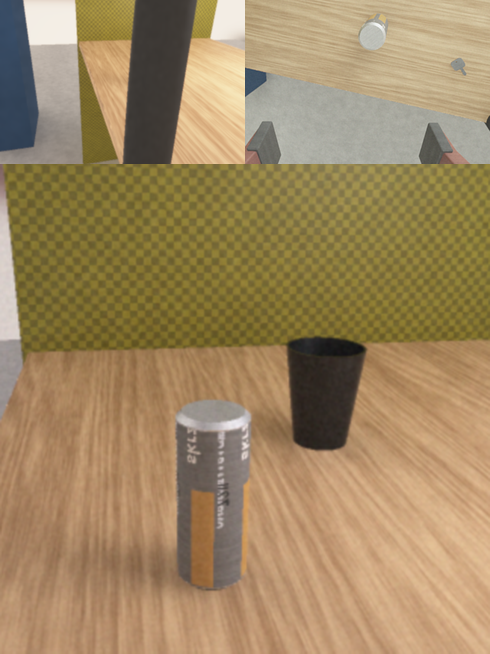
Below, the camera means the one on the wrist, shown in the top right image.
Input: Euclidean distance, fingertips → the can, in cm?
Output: 29.5 cm
